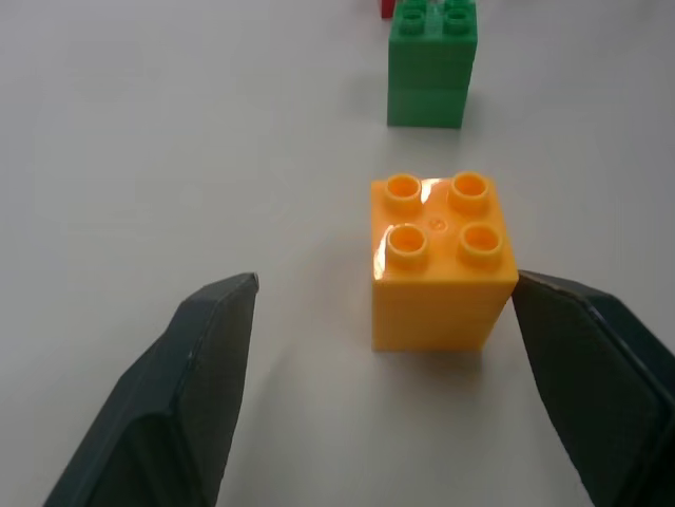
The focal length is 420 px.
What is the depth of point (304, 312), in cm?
12.3
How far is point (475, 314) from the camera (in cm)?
9.6
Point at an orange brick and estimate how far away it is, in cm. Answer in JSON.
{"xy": [444, 263], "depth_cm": 8.9}
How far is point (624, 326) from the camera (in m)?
0.07
